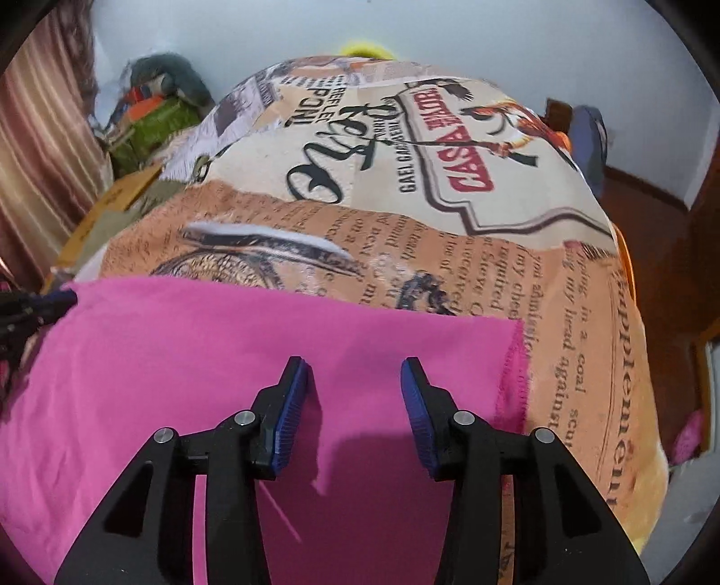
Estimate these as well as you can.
- The spot at [295, 159] is how far from the camera? A rough figure will do.
- 22 centimetres
- Range to the spot at [373, 198]? A rough figure will do.
- 20 centimetres
- Can you estimate how far the spot at [373, 198] is from the spot at [295, 159]? A rough figure will do.
- 9 centimetres
- Measure how far the spot at [299, 498] and the spot at [448, 78] are from each other. A rough figure will do.
- 50 centimetres
- The spot at [448, 78] is further than the spot at [276, 293] by how much? A rough figure will do.
- 17 centimetres
